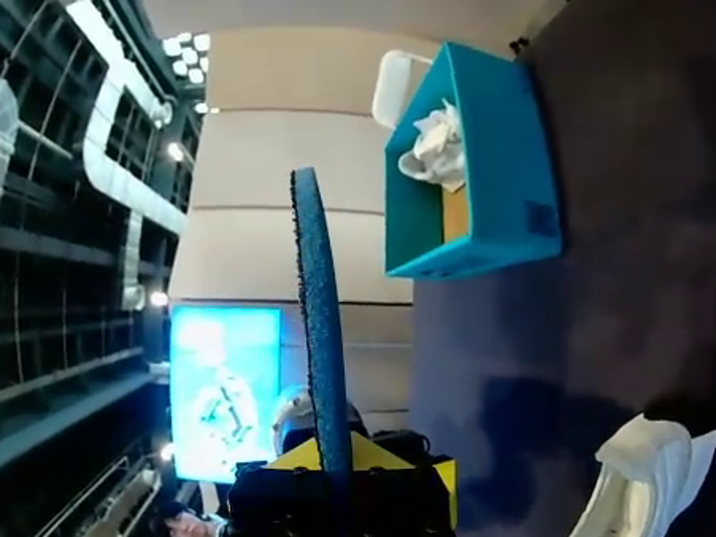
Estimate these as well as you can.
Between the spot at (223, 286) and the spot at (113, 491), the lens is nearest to the spot at (223, 286).
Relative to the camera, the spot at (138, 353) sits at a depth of 5.00 m.
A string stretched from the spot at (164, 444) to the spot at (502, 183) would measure 6.64 m.
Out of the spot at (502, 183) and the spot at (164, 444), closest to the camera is the spot at (502, 183).
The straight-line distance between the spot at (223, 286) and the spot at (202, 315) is 0.23 m.
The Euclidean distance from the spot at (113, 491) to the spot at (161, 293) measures 3.65 m.
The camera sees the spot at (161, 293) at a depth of 5.31 m.
